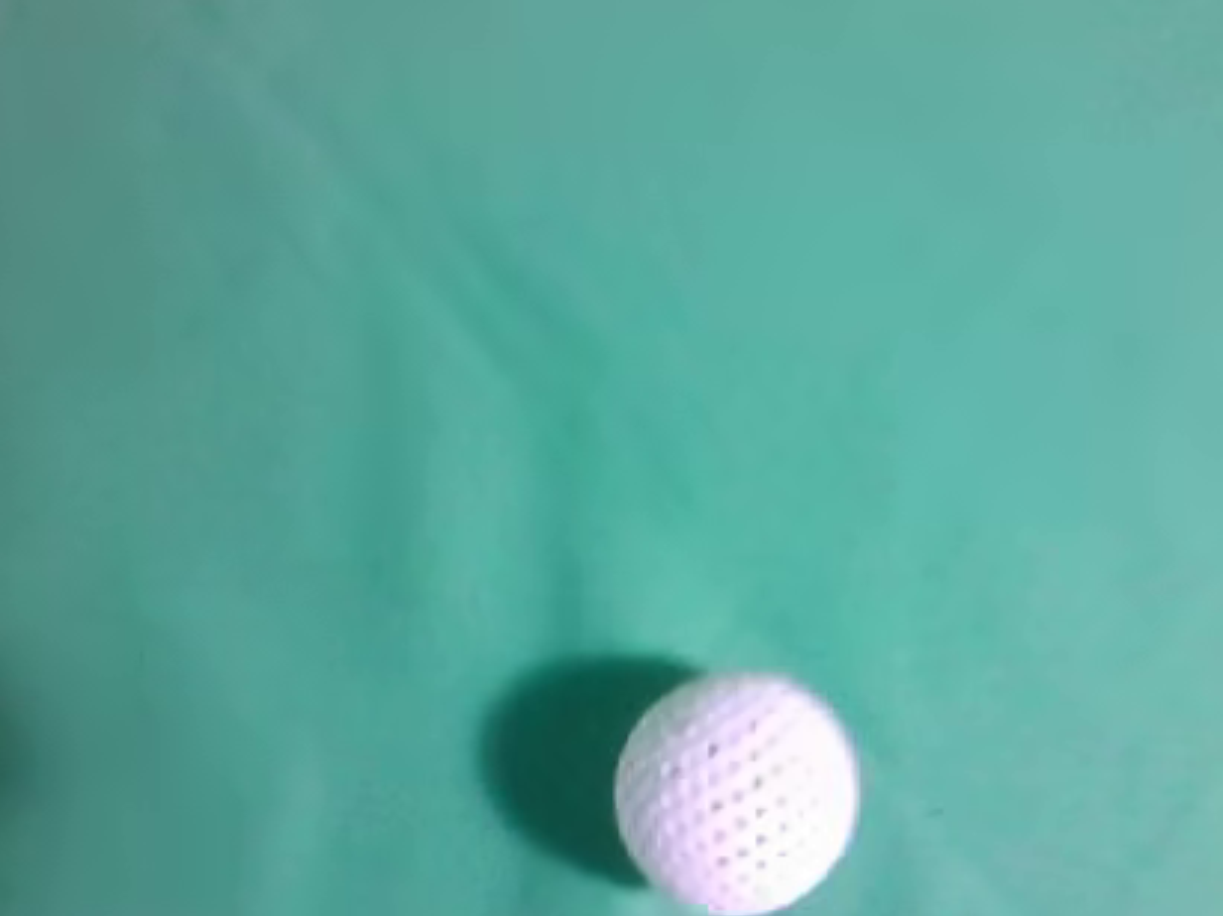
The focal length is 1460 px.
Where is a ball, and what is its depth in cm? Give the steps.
Position in the image: (739, 792)
Edge pixels: (614, 795), (858, 795)
Span in the image = 858 − 614 = 244 px
Actual span ≈ 4.3 cm
Distance = focal length × actual span ÷ span in the image = 1460 × 4.3 ÷ 244 = 25.7 cm
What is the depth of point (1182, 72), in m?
0.291
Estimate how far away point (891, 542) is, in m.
0.287
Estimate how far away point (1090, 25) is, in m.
0.291
